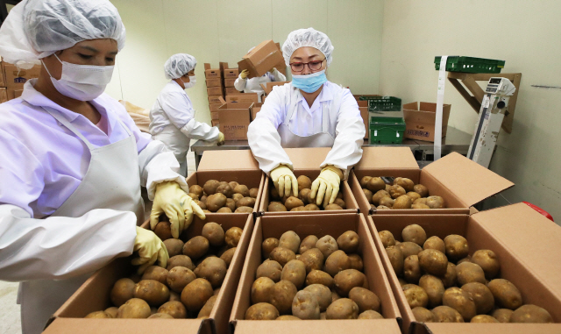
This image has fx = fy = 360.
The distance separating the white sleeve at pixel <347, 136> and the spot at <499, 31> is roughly one hundred four centimetres.
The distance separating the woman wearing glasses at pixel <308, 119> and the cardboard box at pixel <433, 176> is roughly sixty-eight centimetres.
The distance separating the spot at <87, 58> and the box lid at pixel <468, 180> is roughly one hundred twenty-three centimetres.
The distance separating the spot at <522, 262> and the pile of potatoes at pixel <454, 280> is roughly seventeen centimetres.
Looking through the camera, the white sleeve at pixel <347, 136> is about one hundred forty-five centimetres away.
